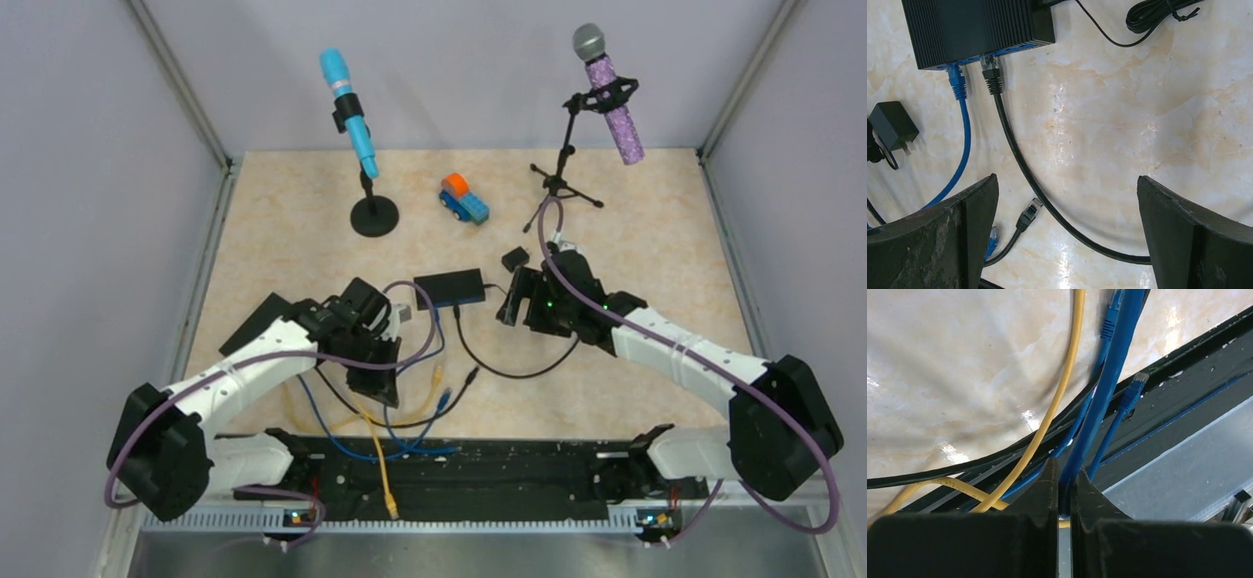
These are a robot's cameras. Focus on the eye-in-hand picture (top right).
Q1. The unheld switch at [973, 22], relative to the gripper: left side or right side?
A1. Left!

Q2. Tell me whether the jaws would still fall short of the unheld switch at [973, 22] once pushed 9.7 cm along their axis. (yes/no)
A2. Yes.

